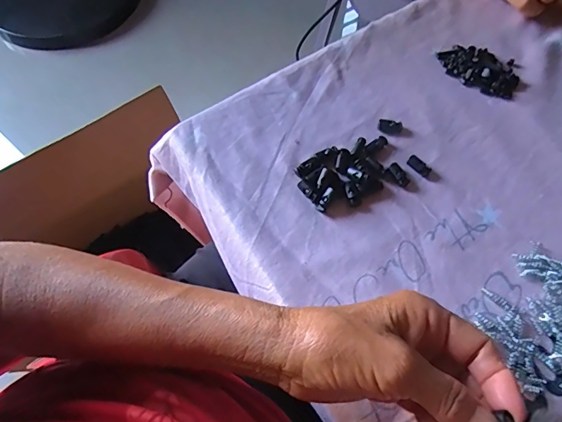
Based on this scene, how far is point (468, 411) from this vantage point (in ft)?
0.720

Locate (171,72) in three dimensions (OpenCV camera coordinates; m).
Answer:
(-0.340, -0.430, 1.339)

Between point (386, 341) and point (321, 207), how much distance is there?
14.1cm

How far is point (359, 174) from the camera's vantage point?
13.91 inches

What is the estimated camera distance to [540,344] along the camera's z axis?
306 mm

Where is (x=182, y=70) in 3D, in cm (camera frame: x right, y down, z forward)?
(-30.6, -43.8, 134.6)

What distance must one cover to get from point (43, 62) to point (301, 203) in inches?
41.76

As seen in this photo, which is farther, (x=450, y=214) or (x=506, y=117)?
(x=506, y=117)

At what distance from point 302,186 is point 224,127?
0.292 feet

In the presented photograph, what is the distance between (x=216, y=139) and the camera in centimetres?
37.0

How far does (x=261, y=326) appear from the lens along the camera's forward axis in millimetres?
235

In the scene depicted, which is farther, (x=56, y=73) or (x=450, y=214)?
(x=56, y=73)

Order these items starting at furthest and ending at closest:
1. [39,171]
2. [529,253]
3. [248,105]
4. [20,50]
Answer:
[20,50] → [39,171] → [248,105] → [529,253]

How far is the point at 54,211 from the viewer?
0.661 meters

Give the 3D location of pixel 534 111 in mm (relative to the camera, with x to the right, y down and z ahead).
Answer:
(229, -90, 391)

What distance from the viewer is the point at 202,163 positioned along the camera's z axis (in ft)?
1.174

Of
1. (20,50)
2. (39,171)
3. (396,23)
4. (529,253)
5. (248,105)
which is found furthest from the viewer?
(20,50)

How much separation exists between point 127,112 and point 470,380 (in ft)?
1.901

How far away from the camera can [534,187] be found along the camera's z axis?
361 millimetres

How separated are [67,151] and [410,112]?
19.41 inches

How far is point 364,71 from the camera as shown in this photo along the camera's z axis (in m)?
0.405

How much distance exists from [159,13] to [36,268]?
3.565ft

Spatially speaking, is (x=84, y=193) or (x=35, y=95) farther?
(x=35, y=95)
